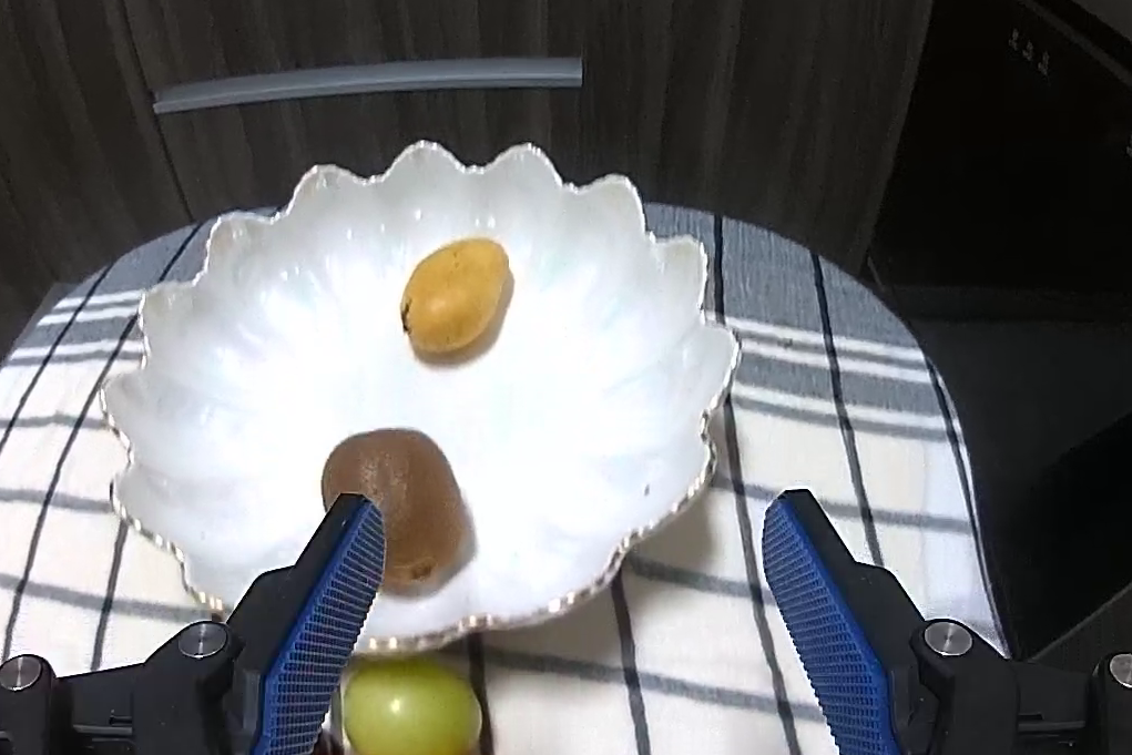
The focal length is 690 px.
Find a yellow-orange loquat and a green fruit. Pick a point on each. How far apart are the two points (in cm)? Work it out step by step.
Yellow-orange loquat: at (455, 298), depth ≈ 33.7 cm
Green fruit: at (410, 717), depth ≈ 19.3 cm
Offset in the image plane ≈ 14.1 cm
Depth offset = 33.7 − 19.3 = 14.4 cm
Distance = √(offset in the image plane² + depth offset²) = √(14.1² + 14.4²) = 20.2 cm
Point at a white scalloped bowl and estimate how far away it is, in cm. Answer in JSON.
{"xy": [231, 335], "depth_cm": 33.4}
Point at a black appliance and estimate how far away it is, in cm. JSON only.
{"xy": [1118, 246], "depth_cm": 38.7}
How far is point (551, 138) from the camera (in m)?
0.831
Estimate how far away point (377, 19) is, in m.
0.719
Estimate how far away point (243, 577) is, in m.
0.234
